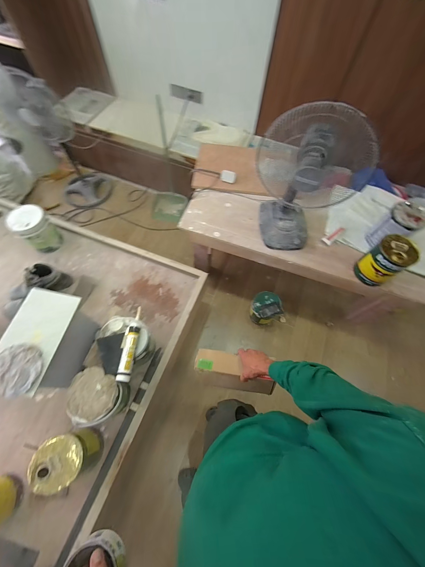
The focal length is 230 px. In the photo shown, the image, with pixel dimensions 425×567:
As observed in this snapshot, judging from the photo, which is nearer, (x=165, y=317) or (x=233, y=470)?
(x=233, y=470)

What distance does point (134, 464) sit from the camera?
1.23 meters

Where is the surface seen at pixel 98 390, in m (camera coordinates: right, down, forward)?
(-0.418, 0.395, 0.843)

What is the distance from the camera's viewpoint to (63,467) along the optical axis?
0.77 m

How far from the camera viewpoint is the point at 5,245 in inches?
53.29

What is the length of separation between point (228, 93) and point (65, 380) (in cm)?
196.7

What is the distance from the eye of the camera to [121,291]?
1272mm

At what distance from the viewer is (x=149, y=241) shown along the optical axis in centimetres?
194.6

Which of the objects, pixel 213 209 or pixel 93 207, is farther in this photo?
pixel 93 207

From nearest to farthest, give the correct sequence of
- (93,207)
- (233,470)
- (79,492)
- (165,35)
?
(233,470), (79,492), (165,35), (93,207)

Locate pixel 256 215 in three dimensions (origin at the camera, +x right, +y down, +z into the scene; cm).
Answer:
(24.2, -38.0, 127.2)

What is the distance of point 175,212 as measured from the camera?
1.91m

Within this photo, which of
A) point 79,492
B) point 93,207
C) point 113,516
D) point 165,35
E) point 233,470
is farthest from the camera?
point 93,207

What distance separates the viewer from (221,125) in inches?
67.09

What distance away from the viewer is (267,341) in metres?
1.52

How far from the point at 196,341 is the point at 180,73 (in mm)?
1788

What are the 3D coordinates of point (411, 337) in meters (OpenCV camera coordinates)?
(1.294, 0.355, 1.492)

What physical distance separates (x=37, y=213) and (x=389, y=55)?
195.2 centimetres

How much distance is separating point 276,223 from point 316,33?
3.264 feet

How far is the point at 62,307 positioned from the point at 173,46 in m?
1.71

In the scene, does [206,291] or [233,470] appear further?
[206,291]

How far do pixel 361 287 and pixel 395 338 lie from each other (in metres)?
0.68

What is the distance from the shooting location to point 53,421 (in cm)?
99.3
